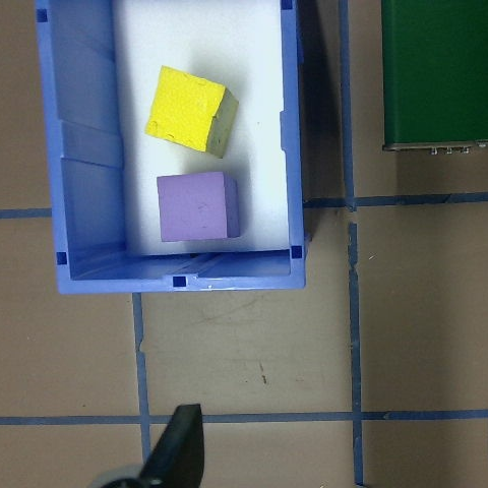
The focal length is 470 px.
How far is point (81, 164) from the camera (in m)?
0.40
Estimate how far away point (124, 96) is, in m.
0.47
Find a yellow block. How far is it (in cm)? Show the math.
Location: (189, 111)
Edges: (154, 99), (232, 124)
Size in the image = sqrt((232 - 154)^2 + (124 - 99)^2) = 82 px
Real size ≈ 7.7 cm
Distance from the camera = focal length * real size / size in the image = 470 * 7.7 / 82 = 44.1 cm
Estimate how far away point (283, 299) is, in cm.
51.7
